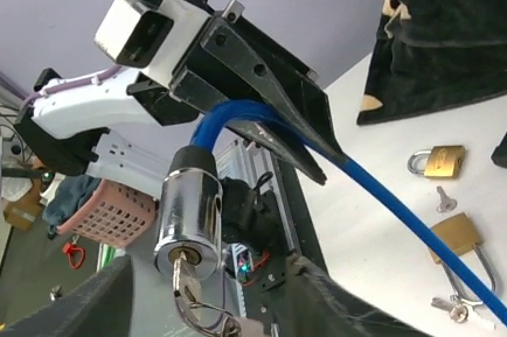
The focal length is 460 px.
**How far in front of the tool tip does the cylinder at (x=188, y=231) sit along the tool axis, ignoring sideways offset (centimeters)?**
~1.2 centimeters.

